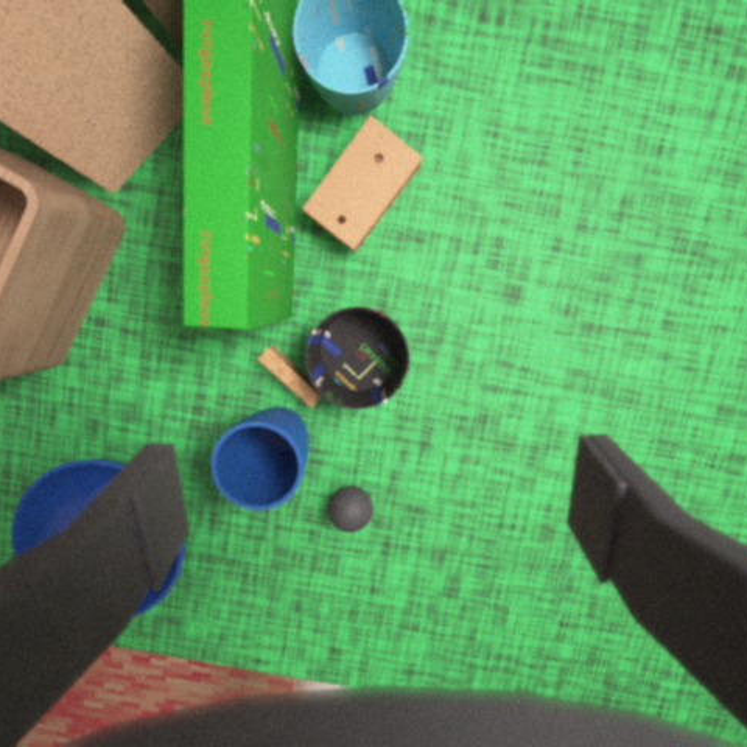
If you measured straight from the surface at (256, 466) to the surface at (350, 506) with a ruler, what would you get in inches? 3.0
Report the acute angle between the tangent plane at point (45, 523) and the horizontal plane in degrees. 58
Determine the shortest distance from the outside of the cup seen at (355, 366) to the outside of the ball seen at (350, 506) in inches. 2.7
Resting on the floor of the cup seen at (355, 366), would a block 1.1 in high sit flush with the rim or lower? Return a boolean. True
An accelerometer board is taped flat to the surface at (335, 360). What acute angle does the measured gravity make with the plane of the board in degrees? 90
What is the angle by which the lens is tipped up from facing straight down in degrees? 8
